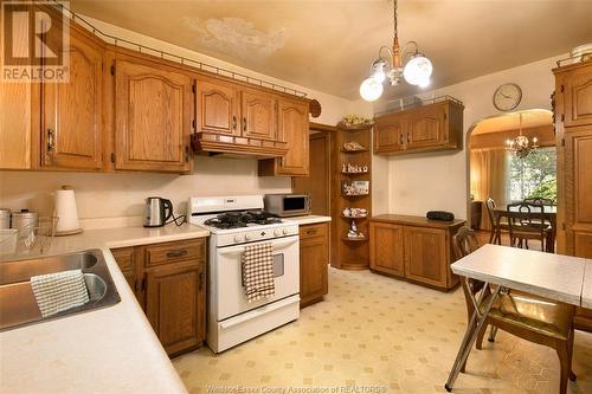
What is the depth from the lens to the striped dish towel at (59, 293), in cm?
95.5
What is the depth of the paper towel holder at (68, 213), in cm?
183.0
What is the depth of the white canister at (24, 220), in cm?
157.5
